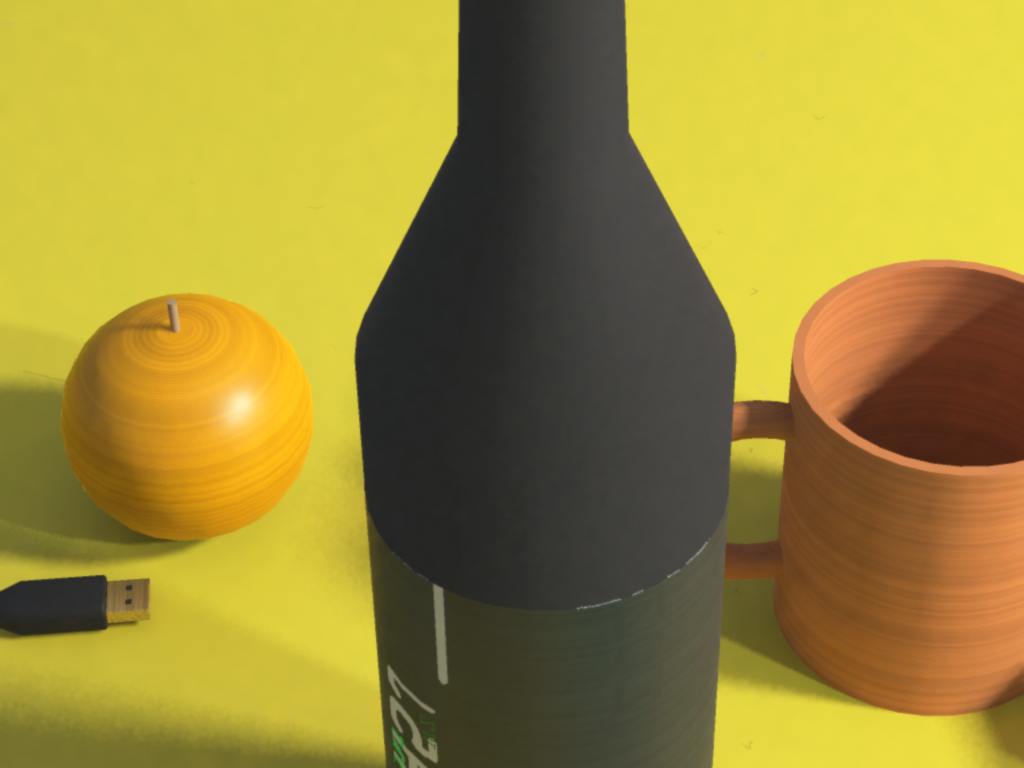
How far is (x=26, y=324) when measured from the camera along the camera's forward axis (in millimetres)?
790

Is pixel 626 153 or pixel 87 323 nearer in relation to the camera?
pixel 626 153

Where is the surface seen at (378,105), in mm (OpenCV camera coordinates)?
(-47, -97, 873)

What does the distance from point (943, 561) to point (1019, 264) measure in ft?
0.67

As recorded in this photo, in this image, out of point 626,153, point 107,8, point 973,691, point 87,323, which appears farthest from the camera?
point 107,8

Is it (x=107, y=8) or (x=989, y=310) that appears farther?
(x=107, y=8)

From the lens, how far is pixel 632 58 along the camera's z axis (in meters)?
0.89

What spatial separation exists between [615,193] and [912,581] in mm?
212

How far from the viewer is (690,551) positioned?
1.647 feet

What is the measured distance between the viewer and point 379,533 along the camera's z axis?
51.1 centimetres

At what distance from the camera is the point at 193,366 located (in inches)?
26.73

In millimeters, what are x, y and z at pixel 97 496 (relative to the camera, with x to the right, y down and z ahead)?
(-115, 31, 694)

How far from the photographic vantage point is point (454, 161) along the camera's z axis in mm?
463

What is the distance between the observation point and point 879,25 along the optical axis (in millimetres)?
904

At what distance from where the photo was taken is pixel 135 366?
0.68m

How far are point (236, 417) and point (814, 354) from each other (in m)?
0.16

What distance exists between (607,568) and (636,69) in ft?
1.39
